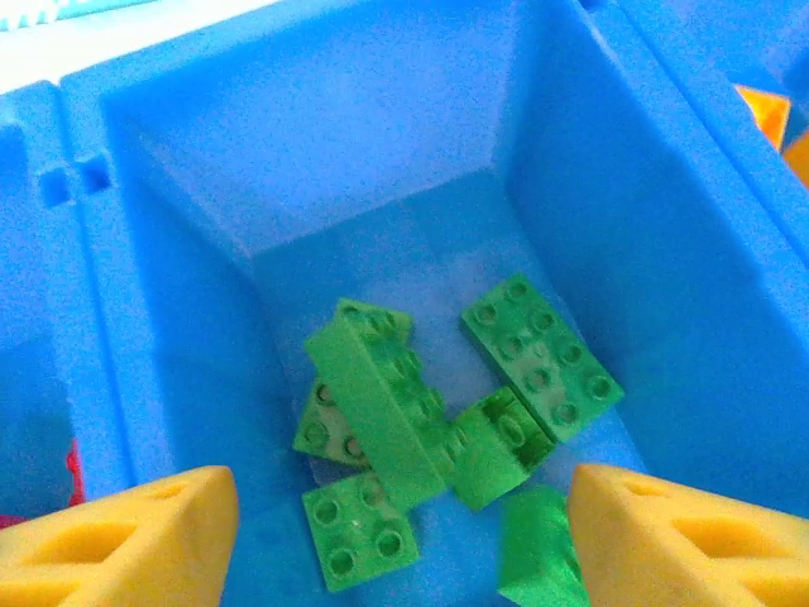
Prompt: In the wrist camera image, does the gripper need to move up or down to point straight at the blue bin at (x=293, y=157)?
Response: Up in the wrist-cam view.

Prompt: Please find the distance between the green brick at (x=507, y=445) and the gripper's fingertips. [millimetres]
Response: Roughly 102 mm.

Prompt: does the green lego at (x=549, y=367) fall within 200 mm of gripper tips
True or false?
Response: true

Prompt: how far away is the blue bin at (x=293, y=157) from the camera in this shot
[millimetres]
Response: Estimated at 185 mm.

Prompt: How far across, left or right, is the blue bin at (x=293, y=157) from the jaws in millimetres?
Response: Approximately 39 mm to the left.

